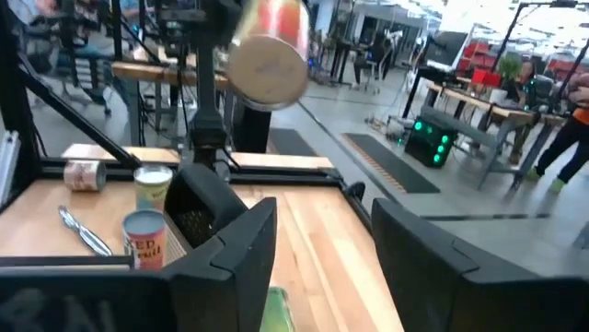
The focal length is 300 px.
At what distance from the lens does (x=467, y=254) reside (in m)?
0.067

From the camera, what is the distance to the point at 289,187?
79.5 centimetres

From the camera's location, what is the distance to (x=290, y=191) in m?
0.776

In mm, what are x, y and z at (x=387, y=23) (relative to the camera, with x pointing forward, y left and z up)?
(5226, -1639, 2492)

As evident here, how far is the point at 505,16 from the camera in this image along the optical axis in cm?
362.1

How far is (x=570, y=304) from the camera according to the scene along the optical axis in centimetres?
3.9

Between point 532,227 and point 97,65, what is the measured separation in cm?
371.4

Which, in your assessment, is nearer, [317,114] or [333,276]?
[333,276]

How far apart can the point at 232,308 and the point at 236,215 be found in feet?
0.691

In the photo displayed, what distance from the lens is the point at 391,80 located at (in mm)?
5565

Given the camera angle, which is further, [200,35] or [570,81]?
[570,81]

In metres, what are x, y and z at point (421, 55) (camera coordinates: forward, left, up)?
(4.231, -1.812, 1.559)

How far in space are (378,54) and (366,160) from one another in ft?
9.441

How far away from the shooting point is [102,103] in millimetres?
2712

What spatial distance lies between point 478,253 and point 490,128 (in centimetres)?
392.5

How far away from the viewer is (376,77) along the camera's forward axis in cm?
563.4

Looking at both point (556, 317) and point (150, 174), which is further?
point (150, 174)
